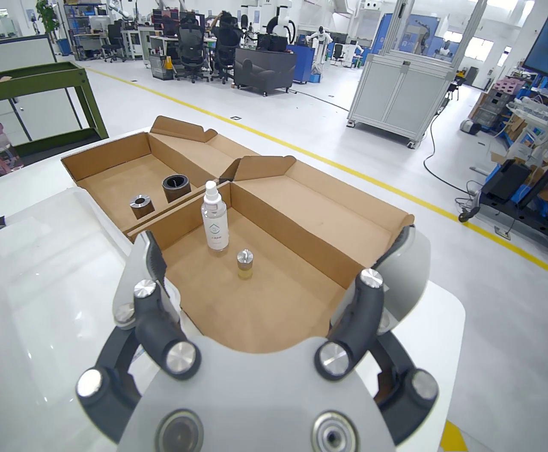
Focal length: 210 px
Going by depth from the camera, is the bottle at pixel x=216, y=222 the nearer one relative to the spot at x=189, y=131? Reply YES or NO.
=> YES
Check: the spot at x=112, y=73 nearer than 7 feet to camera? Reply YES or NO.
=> NO
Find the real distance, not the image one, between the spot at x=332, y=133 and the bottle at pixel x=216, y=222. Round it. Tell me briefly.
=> approx 8 feet
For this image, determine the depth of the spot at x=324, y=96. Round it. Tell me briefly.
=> 12 feet, roughly.
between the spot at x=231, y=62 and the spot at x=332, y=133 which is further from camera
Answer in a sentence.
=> The spot at x=231, y=62 sits farther back.
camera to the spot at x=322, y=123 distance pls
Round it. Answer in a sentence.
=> It's 9 feet away.
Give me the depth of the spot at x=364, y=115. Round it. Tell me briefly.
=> Roughly 8 feet from the viewpoint.
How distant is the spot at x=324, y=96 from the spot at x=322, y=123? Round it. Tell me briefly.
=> Roughly 5 feet.
